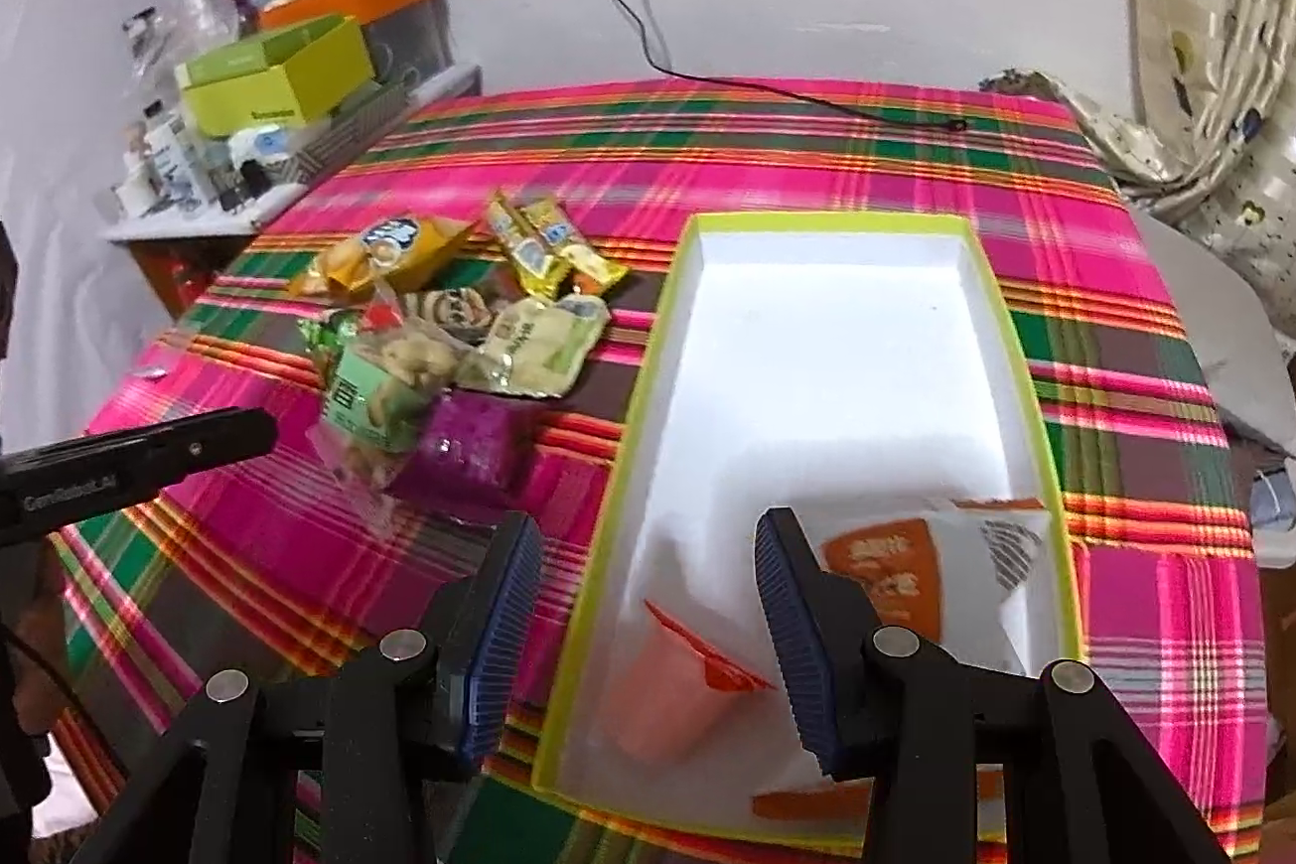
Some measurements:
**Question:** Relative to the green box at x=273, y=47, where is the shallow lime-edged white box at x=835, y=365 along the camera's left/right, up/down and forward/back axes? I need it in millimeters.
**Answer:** right by 534mm / down by 385mm / back by 295mm

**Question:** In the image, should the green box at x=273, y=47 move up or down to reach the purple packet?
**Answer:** down

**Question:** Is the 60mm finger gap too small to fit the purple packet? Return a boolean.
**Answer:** false

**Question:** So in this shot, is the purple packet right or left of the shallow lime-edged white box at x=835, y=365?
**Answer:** left

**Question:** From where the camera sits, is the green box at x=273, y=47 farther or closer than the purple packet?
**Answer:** farther

